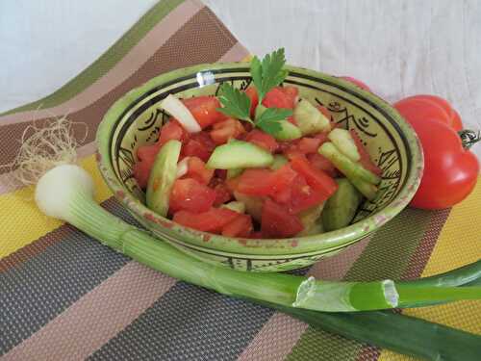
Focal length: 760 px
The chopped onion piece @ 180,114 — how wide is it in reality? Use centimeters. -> 0.9 cm
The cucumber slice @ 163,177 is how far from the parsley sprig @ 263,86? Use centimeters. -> 9.1 cm
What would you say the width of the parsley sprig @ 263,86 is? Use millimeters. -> 43 mm
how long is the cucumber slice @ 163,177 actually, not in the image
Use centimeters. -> 4.1 cm
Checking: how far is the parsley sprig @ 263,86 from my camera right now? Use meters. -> 0.460 m
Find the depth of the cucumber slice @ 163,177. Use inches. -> 16.4 in
